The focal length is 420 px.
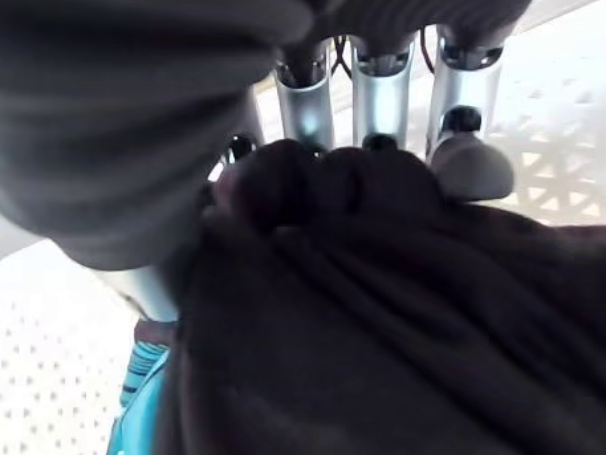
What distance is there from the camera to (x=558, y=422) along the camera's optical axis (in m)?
0.073

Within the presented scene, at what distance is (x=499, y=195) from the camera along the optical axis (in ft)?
0.330

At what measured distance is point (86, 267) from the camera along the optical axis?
0.261 ft

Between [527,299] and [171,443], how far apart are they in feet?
0.236

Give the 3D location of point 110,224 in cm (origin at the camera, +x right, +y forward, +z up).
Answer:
(-3.2, 6.9, 0.0)

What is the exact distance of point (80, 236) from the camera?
69 millimetres

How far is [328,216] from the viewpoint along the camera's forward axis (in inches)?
3.93

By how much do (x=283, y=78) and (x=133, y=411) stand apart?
0.087m

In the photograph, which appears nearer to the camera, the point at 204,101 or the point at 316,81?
the point at 204,101

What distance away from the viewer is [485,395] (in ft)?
0.251

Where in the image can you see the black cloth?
[427, 352]

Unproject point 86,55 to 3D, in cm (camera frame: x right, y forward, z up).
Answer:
(-2.3, 4.5, 1.9)

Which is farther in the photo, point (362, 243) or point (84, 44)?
point (362, 243)

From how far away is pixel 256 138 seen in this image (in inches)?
4.43

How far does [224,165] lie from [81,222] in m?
0.047

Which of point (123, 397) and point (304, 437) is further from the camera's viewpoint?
point (123, 397)

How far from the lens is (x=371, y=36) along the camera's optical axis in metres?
0.076

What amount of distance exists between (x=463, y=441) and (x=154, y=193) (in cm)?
6.6
